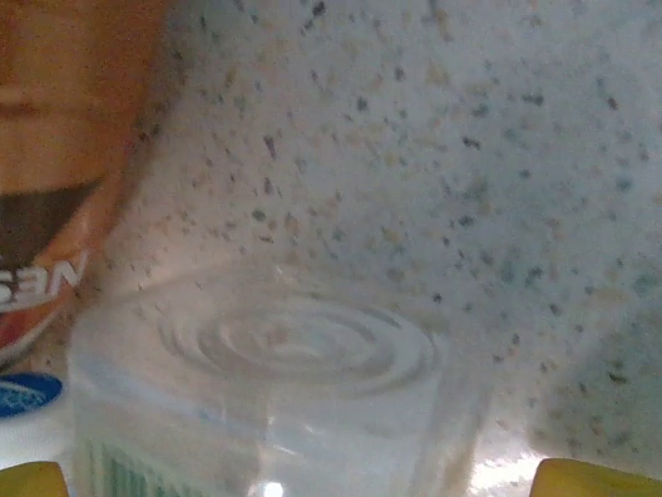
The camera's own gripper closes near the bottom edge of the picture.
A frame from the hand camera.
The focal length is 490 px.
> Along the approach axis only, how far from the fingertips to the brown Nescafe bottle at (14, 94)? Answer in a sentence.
Counting only the direction the gripper points, the brown Nescafe bottle at (14, 94) is ahead of the jaw tips by 1.1cm.
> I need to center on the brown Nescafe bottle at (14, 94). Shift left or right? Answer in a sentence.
To grasp the brown Nescafe bottle at (14, 94), the jaws have to slide left.
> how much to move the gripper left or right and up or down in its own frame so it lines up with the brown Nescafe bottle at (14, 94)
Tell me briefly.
You'd move 4.3cm to the left and 6.8cm up.
